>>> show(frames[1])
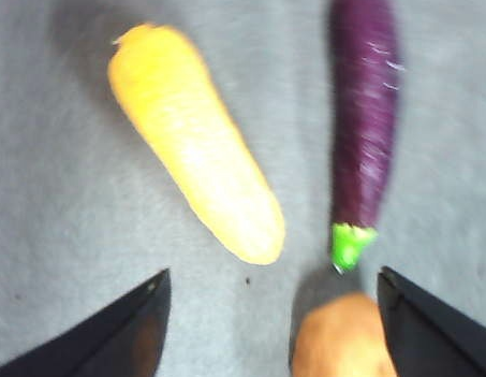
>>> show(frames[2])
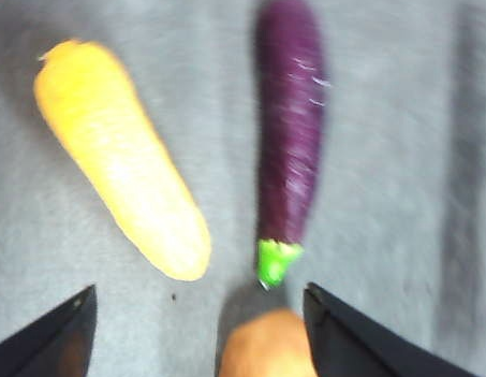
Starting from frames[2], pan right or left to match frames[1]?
left
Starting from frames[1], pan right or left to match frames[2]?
right
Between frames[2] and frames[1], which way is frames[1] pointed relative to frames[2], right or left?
left
